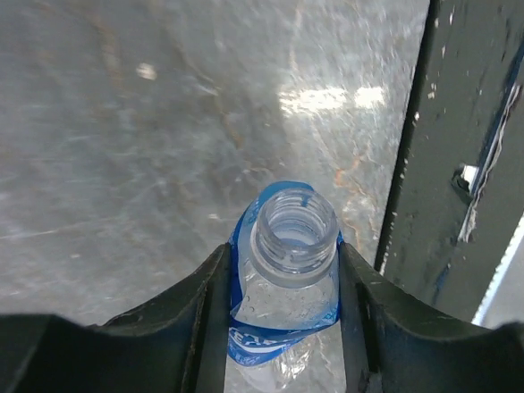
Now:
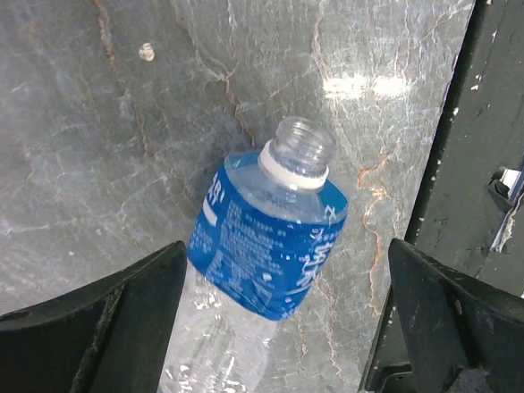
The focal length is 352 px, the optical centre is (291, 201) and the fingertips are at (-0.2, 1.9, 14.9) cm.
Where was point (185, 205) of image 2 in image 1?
[181, 208]
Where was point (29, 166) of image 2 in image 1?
[39, 175]
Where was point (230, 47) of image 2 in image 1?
[219, 66]
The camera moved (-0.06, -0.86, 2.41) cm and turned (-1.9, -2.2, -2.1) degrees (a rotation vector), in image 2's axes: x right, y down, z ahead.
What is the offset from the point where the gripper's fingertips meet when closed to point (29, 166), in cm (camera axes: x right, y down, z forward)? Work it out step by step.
Same point in image 1: (39, 175)
Lens distortion: small
With the camera's turn undone = (39, 175) rotated by (1.9, 2.2, 2.1) degrees = (59, 155)
Shift in x = 59 - 29 = 30 px
Pixels from centre = 59 - 291 = -232 px
Depth = (focal length * move right - pixels from centre * move ahead) / shift = (352 * (-0.06) - (-232) * 2.41) / 30 = (-21.12 - (-559.12)) / 30 = 538 / 30 = 17.9 cm
Right of the camera ~ -13.5 cm
Down from the camera ~ -1.8 cm
Offset = (right, down, depth) - fingertips = (-13.5, -1.8, 17.9) - (-0.2, 1.9, 14.9) = (-13.3, -3.7, 3.0) cm
Is that point where the fingertips would close? no
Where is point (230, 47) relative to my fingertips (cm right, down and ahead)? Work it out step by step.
Same point in image 1: (219, 66)
Lens distortion: small
With the camera's turn undone = (219, 66) rotated by (1.9, 2.2, 2.1) degrees = (237, 51)
Shift in x = 237 - 230 = 7 px, too small to triangulate
Estimated depth ~ 15.9 cm
Right of the camera = (x - centre x) * depth / focal length = (230 - 291) * 15.9 / 352 = -2.8 cm
Down from the camera = (y - centre y) * depth / focal length = (47 - 201) * 15.9 / 352 = -7.0 cm
Offset = (right, down, depth) - fingertips = (-2.8, -7.0, 15.9) - (-0.2, 1.9, 14.9) = (-2.6, -8.9, 1.0) cm
Is that point where the fingertips would close? no
